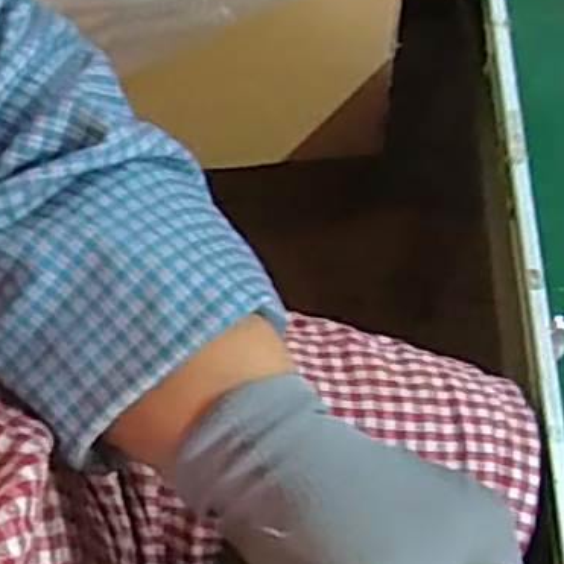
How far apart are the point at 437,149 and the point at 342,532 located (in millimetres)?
754

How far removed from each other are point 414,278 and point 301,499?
886 mm

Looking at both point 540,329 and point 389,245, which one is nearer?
point 540,329

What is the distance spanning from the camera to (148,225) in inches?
12.15

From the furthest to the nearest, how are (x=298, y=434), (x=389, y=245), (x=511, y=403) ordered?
(x=389, y=245) > (x=511, y=403) > (x=298, y=434)

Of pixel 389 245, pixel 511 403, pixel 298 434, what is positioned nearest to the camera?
pixel 298 434

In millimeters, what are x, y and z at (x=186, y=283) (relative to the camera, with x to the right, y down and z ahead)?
(-30, 1, 299)

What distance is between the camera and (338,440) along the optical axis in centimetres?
29.1

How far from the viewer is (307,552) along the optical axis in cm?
26.0

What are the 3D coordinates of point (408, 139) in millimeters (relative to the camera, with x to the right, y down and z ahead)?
(128, -143, 972)

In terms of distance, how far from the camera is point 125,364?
0.295m

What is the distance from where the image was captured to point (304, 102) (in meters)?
0.724

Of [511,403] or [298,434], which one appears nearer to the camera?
[298,434]

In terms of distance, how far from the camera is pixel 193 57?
67.4 cm

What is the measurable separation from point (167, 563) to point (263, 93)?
387 mm

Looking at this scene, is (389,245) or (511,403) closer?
(511,403)

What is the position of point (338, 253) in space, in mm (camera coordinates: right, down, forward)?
(68, -33, 1138)

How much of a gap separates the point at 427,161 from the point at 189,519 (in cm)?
64.3

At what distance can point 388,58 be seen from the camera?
2.389 feet

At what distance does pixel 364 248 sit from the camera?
1123 mm

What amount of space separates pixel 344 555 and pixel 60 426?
102mm

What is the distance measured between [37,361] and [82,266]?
3.4cm

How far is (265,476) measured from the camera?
0.278 meters
